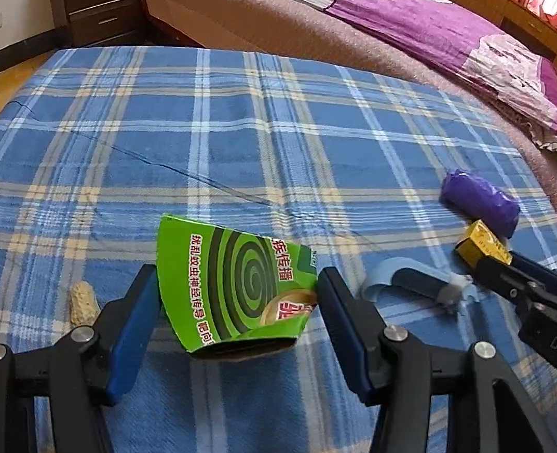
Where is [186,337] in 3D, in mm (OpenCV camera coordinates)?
(-30, 38, 101)

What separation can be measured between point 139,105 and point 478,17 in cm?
215.7

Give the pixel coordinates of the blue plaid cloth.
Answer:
(194, 136)

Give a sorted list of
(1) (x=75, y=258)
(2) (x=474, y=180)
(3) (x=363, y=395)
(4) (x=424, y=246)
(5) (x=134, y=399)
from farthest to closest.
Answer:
(2) (x=474, y=180) > (4) (x=424, y=246) > (1) (x=75, y=258) > (5) (x=134, y=399) > (3) (x=363, y=395)

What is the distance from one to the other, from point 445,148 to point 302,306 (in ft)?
0.800

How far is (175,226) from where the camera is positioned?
0.381 ft

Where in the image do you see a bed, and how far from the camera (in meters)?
(377,12), 0.727 meters

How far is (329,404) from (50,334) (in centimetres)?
13.4

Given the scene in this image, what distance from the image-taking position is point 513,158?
307 millimetres

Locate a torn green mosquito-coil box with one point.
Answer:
[241, 287]

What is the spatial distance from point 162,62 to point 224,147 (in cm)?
13.8

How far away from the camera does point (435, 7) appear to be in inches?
44.95

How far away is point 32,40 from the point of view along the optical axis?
3.580 ft

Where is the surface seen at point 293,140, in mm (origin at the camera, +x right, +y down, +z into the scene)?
(12, -63, 230)

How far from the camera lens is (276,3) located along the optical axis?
0.798m

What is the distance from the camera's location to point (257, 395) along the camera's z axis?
12.8 centimetres

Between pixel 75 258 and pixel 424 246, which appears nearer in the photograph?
pixel 75 258

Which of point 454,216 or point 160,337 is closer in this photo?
point 160,337

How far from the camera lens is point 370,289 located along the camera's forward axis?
16.0 centimetres

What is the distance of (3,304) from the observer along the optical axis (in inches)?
4.51
